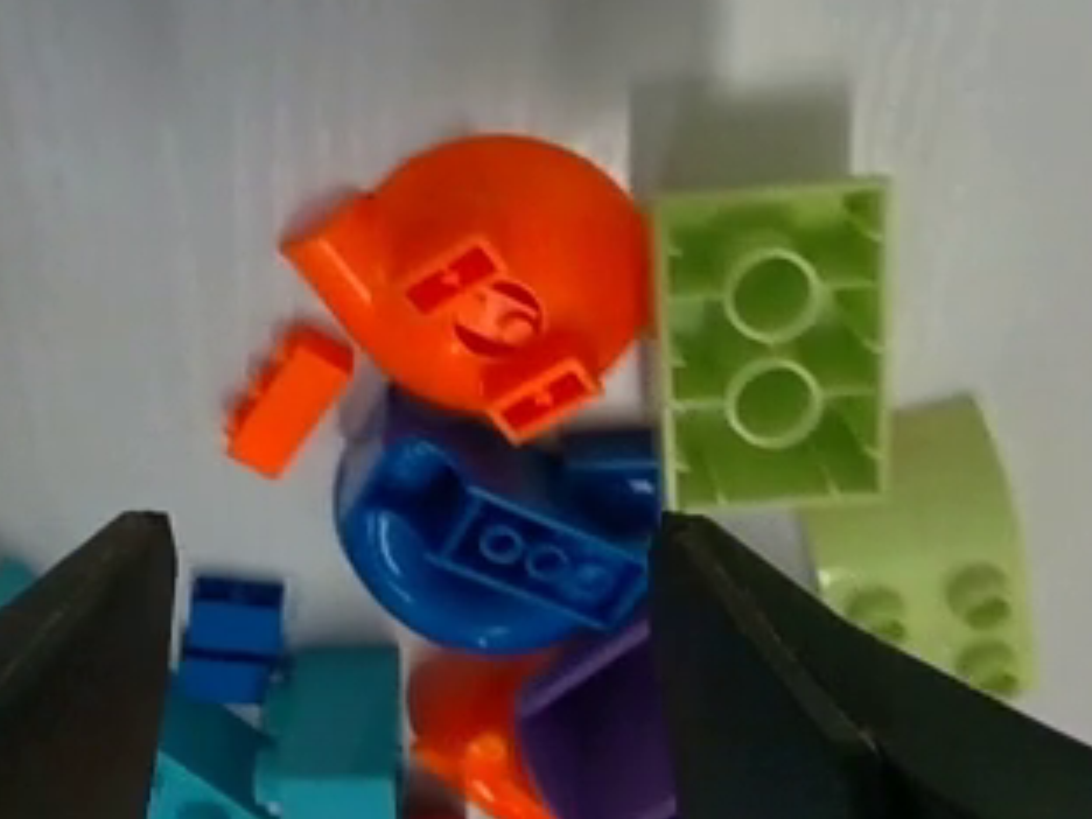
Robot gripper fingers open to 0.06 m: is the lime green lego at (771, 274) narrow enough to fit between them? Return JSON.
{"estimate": true}
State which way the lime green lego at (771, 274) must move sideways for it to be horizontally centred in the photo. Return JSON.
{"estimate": "left"}
